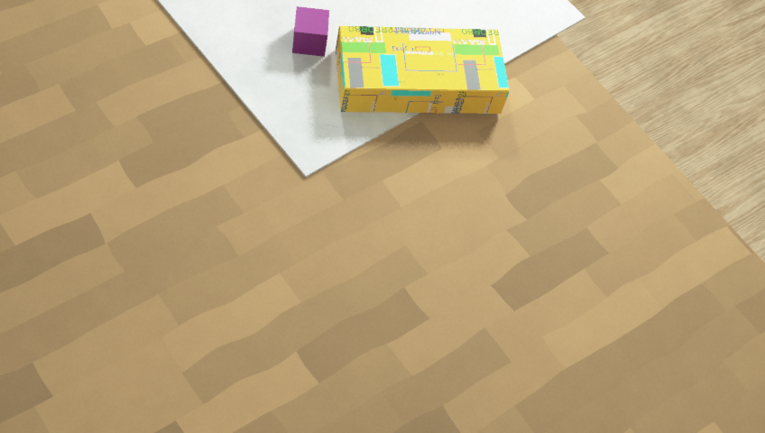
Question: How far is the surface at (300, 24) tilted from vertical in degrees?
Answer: 90

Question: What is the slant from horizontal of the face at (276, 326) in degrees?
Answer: 0

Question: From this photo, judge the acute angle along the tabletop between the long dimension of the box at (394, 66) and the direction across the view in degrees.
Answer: 5

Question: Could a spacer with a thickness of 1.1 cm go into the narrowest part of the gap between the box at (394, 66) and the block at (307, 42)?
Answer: no

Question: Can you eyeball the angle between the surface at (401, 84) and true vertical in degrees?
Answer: 89

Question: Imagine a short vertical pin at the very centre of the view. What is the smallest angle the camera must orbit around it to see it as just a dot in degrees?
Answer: 32

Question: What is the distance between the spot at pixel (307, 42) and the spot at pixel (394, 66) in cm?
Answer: 7.5

